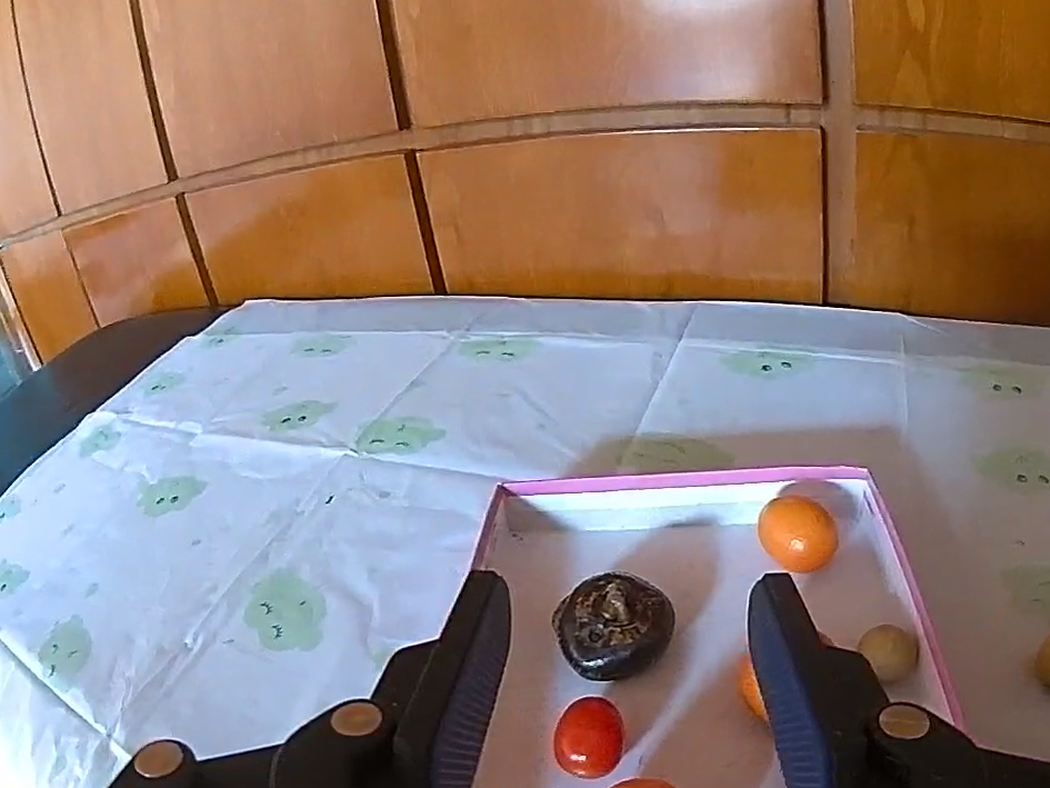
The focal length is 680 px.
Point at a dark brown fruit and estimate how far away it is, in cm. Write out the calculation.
Pixel: (616, 624)
Opposite edges: (575, 587), (651, 664)
Size in the image = √((651 − 575)² + (664 − 587)²) = 108 px
Actual size ≈ 4.4 cm
Distance from the camera = focal length × actual size ÷ size in the image = 680 × 4.4 ÷ 108 = 27.7 cm
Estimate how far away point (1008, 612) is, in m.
0.270
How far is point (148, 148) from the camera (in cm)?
66.0
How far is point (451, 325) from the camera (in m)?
0.572
